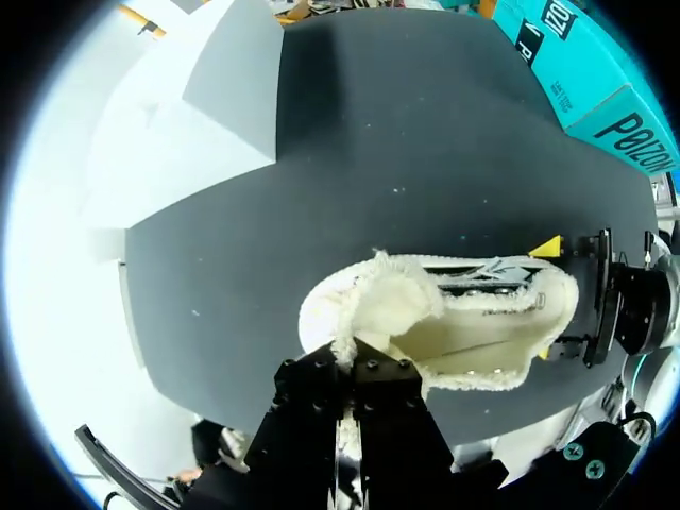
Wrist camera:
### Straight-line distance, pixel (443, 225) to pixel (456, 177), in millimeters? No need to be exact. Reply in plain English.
The distance is about 51 millimetres.

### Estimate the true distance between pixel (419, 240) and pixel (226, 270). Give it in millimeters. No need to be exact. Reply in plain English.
215 millimetres

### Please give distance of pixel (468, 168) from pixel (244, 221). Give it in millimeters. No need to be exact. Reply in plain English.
Close to 244 millimetres.

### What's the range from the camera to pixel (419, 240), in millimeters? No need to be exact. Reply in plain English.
Pixel (419, 240) sits about 200 millimetres away.

